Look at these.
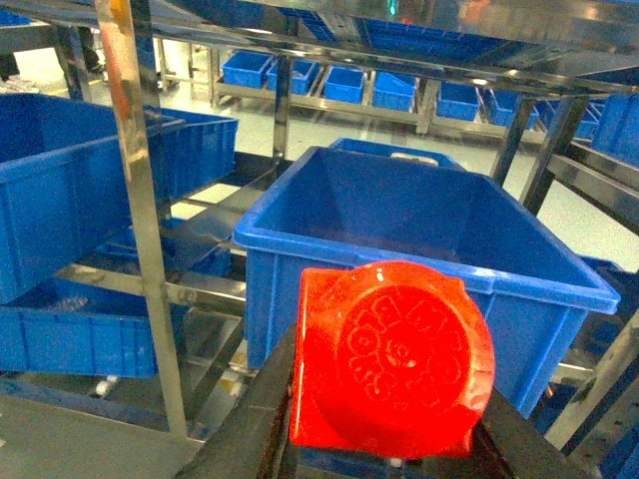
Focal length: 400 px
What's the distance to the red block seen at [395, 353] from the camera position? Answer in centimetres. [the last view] approximately 6.4 centimeters
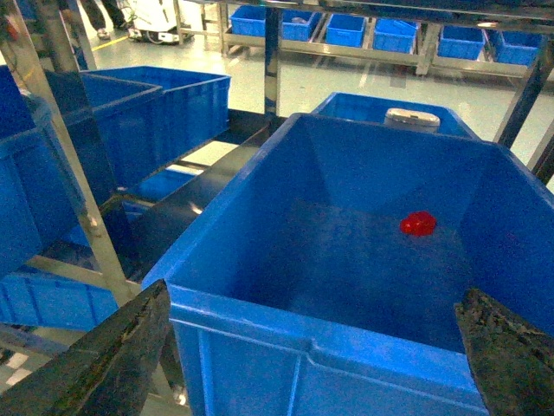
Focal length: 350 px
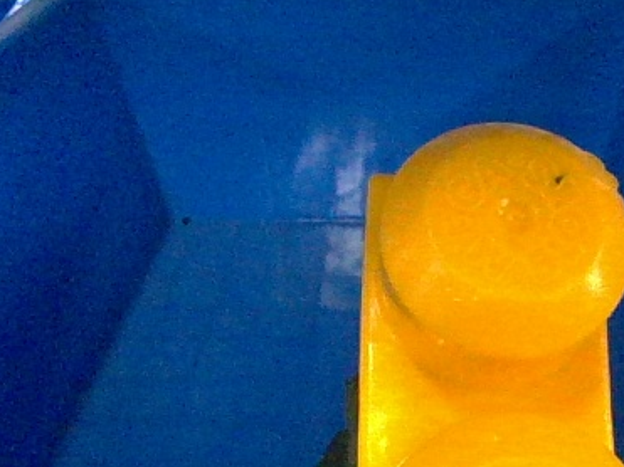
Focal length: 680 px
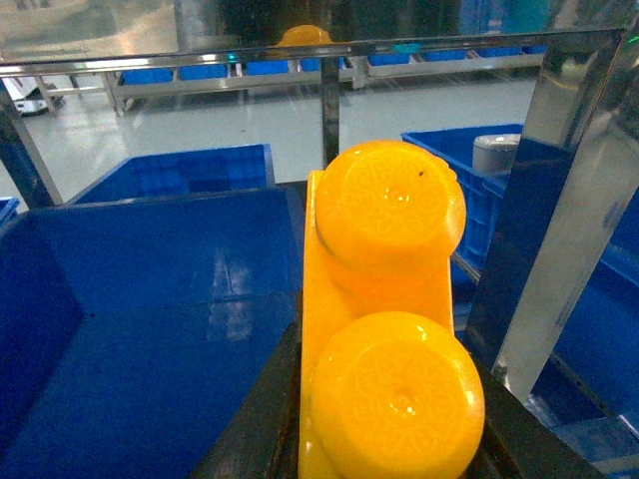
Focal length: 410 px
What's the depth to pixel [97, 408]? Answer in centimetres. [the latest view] approximately 44.9 centimeters
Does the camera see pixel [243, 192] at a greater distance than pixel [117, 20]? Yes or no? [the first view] yes
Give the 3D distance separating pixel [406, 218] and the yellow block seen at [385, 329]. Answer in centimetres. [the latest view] approximately 1.9 centimeters
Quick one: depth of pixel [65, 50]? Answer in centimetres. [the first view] approximately 115.4 centimeters
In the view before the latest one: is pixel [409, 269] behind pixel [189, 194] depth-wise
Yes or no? no
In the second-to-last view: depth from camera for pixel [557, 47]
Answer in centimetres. approximately 40.0 centimeters
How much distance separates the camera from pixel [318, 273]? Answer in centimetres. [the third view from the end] approximately 51.7 centimeters
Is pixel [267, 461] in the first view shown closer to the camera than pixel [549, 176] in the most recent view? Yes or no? yes
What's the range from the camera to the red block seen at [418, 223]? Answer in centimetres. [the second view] approximately 60.9 centimeters
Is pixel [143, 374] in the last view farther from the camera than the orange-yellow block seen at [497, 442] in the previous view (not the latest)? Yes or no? yes
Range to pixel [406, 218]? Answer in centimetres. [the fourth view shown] approximately 6.5 centimeters
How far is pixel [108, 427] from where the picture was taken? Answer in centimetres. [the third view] approximately 37.0 centimeters
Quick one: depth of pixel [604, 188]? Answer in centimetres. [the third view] approximately 6.6 centimeters
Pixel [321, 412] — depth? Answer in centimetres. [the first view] approximately 7.0 centimeters
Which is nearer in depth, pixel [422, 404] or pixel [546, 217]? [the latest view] pixel [422, 404]
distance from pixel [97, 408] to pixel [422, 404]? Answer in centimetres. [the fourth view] approximately 49.7 centimeters
